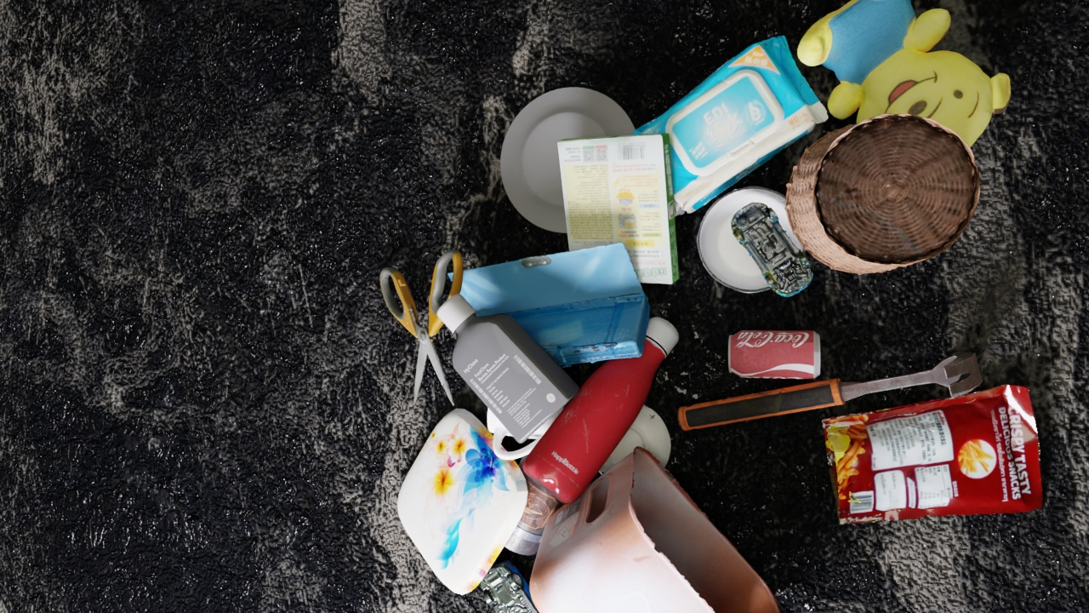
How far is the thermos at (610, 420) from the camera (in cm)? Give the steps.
Opposite edges: (669, 323), (542, 491)
Physical span across the line of sight ≈ 24.0 cm
Apparent span = √((669 - 542)² + (491 - 323)²) = 211 px
Focal length ≈ 780 px
Distance from the camera = focal length × physical span / apparent span = 780 × 24.0 / 211 = 88.7 cm
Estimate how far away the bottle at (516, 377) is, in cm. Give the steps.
Opposite edges: (448, 299), (555, 418)
Physical span across the line of sight ≈ 17.9 cm
Apparent span = √((555 - 448)² + (418 - 299)²) = 160 px
Distance from the camera = focal length × physical span / apparent span = 780 × 17.9 / 160 = 87.3 cm
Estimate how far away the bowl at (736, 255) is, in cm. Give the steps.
Opposite edges: (750, 186), (750, 293)
Physical span across the line of sight ≈ 11.9 cm
Apparent span = 293 - 186 = 107 px
Distance from the camera = focal length × physical span / apparent span = 780 × 11.9 / 107 = 86.7 cm
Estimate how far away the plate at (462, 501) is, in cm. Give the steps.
Opposite edges: (514, 462), (437, 578)
Physical span across the line of sight ≈ 17.3 cm
Apparent span = √((514 - 437)² + (578 - 462)²) = 139 px
Distance from the camera = focal length × physical span / apparent span = 780 × 17.3 / 139 = 97.1 cm
